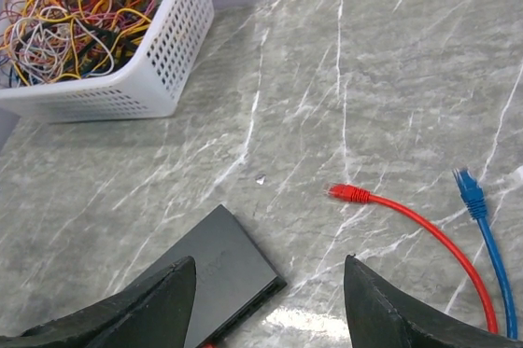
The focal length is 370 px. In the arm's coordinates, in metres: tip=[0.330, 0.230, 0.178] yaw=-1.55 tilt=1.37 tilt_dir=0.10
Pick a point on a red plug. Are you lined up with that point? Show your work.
Red plug: at (349, 193)
Spot straight below the gripper: (355, 336)
Error right in the picture ≈ 0.009 m
Error up in the picture ≈ 0.121 m
Picture right, in the arm's axes = (cos(yaw), sin(yaw)) = (cos(-1.55), sin(-1.55)) = (0.021, -1.000)
Picture up, in the arm's axes = (-sin(yaw), cos(yaw)) = (1.000, 0.021)
Move = error right × picture right + error up × picture up = 0.009 × (0.021, -1.000) + 0.121 × (1.000, 0.021) = (0.121, -0.006) m
Target = tip + move = (0.330, 0.230) + (0.121, -0.006) = (0.451, 0.224) m
Length of the move = √(0.121² + (-0.006)²) = 0.121 m
Lined up (within 0.02 m)? 0.121 ≥ 0.02, so no
